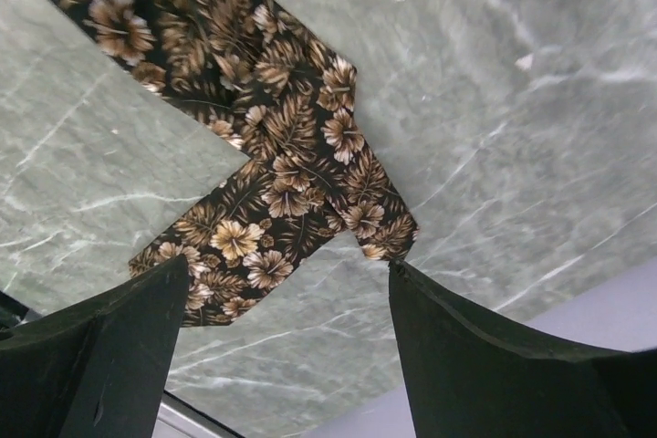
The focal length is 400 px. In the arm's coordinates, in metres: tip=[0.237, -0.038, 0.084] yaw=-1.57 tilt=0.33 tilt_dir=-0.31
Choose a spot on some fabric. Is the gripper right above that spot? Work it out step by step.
Fabric: at (222, 55)
Where the gripper would land: (276, 178)
Error right in the image ~ -0.021 m
Error up in the image ~ 0.065 m
Image right, in the arm's axes = (cos(yaw), sin(yaw)) = (cos(-1.57), sin(-1.57)) = (0.001, -1.000)
Image up, in the arm's axes = (-sin(yaw), cos(yaw)) = (1.000, 0.001)
Move = error right * image right + error up * image up = -0.021 * (0.001, -1.000) + 0.065 * (1.000, 0.001) = (0.065, 0.021) m
Target = tip + move = (0.237, -0.038) + (0.065, 0.021) = (0.302, -0.017) m
Length of the move = sqrt(0.065**2 + 0.021**2) = 0.068 m
Lined up (within 0.02 m)? 0.068 >= 0.02, so no
